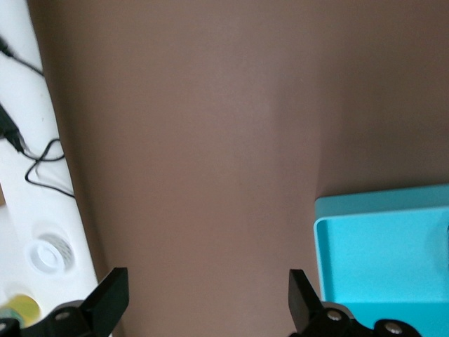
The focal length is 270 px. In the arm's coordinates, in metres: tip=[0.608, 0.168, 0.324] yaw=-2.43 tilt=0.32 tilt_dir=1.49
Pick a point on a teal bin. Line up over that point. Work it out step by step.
Teal bin: pixel (382, 241)
Going straight down, the gripper lands at: (264, 149)
Gap right in the image ~ 0.208 m
Gap up in the image ~ -0.153 m
Image right, in the arm's axes = (cos(yaw), sin(yaw)) = (cos(-2.43), sin(-2.43)) = (-0.757, -0.653)
Image up, in the arm's axes = (-sin(yaw), cos(yaw)) = (0.653, -0.757)
Move = gap right * image right + gap up * image up = 0.208 * (-0.757, -0.653) + (-0.153) * (0.653, -0.757) = (-0.257, -0.020) m
Target = tip + move = (0.608, 0.168) + (-0.257, -0.020) = (0.351, 0.148) m
Distance to move = sqrt((-0.257)**2 + (-0.020)**2) = 0.258 m
Lined up already (within 0.02 m)? 0.258 >= 0.02, so no
